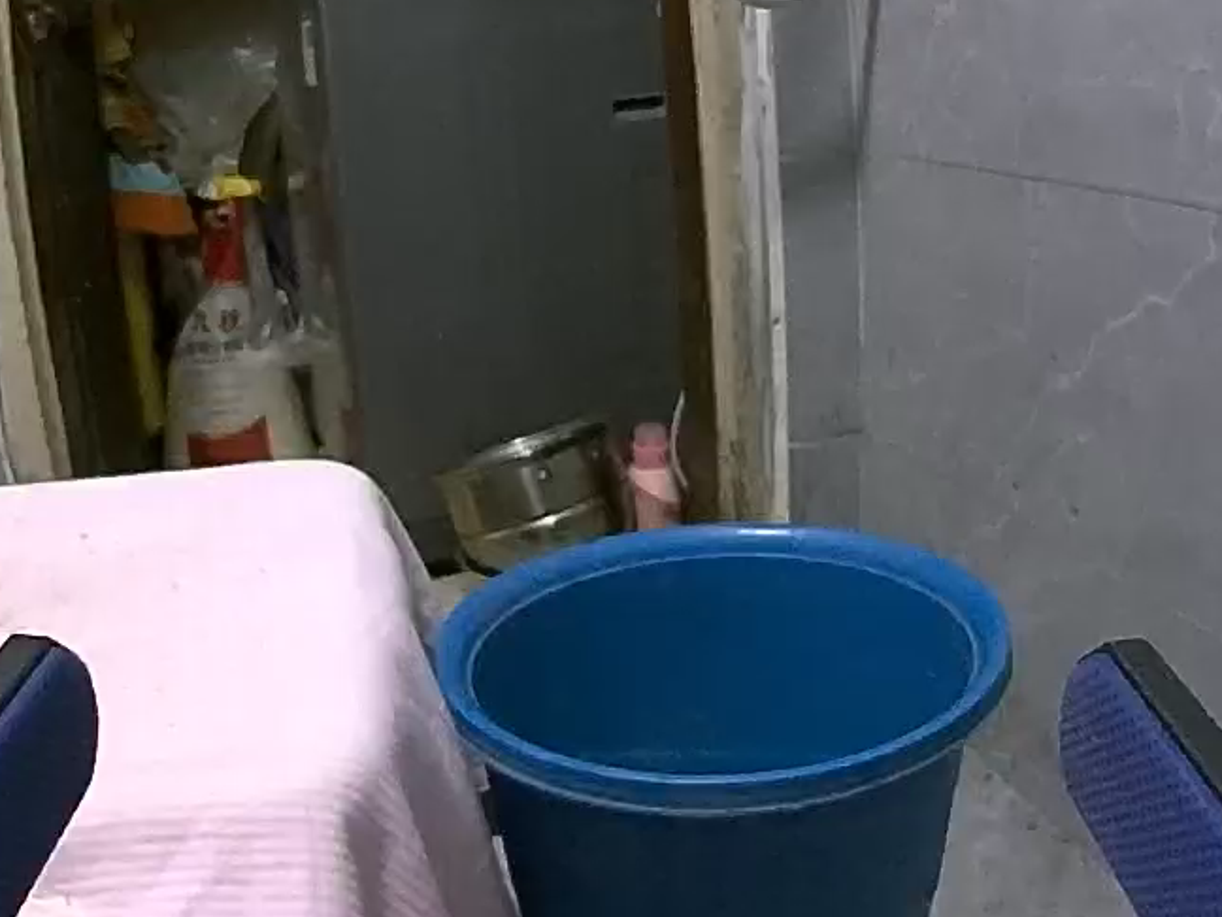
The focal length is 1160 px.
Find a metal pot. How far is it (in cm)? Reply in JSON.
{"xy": [538, 493], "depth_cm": 127.8}
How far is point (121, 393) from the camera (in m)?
1.774
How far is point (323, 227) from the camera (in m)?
1.487
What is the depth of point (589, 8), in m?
1.429
